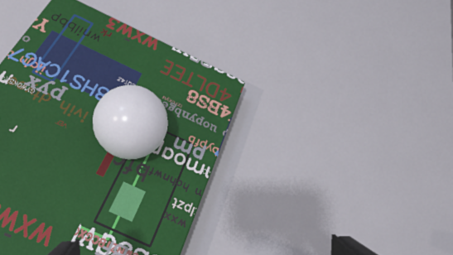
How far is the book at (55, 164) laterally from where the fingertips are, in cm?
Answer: 7.6 centimeters to the left
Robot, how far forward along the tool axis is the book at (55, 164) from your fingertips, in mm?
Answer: approximately 72 millimeters
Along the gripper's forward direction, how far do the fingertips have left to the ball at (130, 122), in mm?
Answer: approximately 53 millimeters
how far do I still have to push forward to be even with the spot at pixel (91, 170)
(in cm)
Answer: approximately 7.5 centimeters
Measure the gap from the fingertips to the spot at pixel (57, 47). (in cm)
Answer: approximately 15.8 centimeters
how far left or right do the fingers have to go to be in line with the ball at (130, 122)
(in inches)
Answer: 1.3 inches to the left
